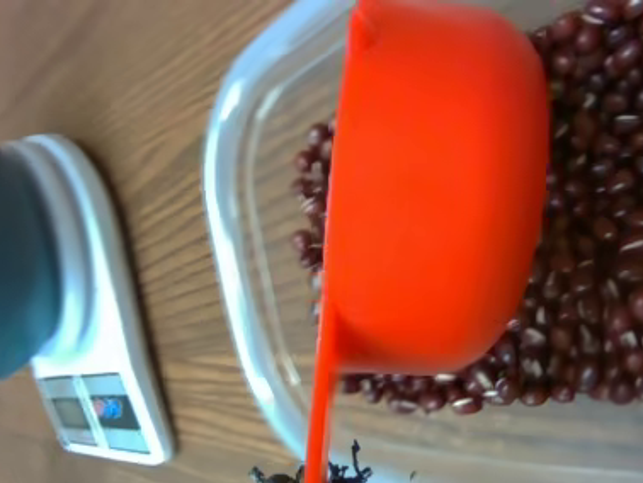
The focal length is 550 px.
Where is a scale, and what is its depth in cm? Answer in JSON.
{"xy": [92, 363], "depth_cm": 35.0}
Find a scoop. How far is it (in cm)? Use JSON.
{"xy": [439, 145], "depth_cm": 8.9}
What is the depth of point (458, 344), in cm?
9.7
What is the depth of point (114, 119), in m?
0.324
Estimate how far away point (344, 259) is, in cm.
9.0
